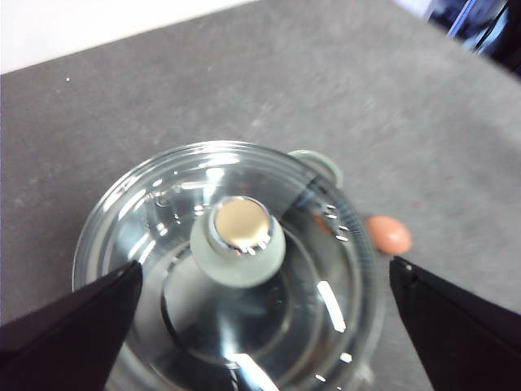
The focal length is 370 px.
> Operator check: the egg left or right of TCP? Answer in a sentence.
The egg is positioned to the gripper's right.
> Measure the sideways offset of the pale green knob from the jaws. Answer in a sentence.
Measured left/right from the fingertips, the pale green knob sits 0.7 in to the left.
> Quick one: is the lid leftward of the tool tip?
yes
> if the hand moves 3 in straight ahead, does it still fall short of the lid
yes
